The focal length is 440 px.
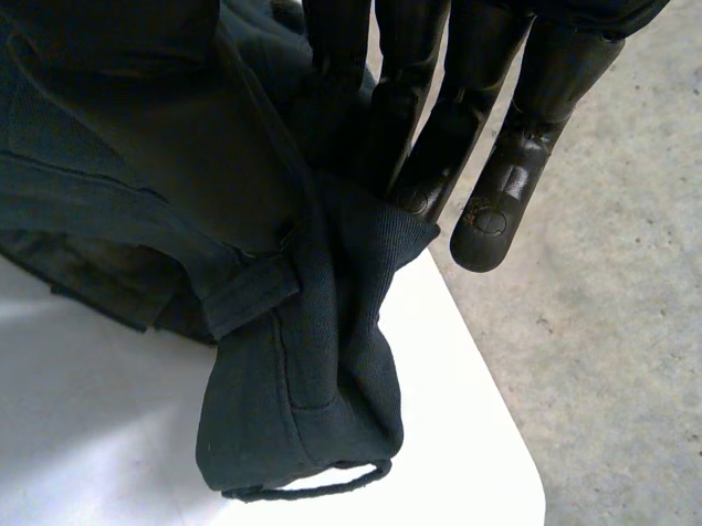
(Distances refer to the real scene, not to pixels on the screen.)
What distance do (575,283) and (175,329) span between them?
0.551 m

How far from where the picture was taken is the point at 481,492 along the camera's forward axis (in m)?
0.476

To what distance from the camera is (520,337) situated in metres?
0.654

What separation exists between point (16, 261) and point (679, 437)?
2.418 ft

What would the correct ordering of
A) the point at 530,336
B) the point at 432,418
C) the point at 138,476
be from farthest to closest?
the point at 530,336 > the point at 432,418 > the point at 138,476

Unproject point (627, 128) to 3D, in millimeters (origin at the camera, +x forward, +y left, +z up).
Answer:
(560, -357, 174)

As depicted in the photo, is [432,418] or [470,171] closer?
[432,418]

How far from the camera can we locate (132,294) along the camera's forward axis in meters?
0.234

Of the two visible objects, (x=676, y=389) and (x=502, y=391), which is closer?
(x=676, y=389)

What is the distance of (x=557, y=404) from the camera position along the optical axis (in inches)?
25.23

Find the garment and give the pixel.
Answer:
(307, 364)

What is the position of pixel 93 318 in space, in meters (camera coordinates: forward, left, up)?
(0.217, 0.130, -0.028)

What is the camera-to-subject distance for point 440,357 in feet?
1.785

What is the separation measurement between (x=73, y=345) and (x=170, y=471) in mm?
78

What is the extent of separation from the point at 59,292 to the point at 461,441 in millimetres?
428

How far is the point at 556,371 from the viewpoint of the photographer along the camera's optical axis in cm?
63.7

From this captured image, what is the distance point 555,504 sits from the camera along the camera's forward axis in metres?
0.660

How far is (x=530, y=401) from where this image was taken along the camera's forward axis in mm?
659
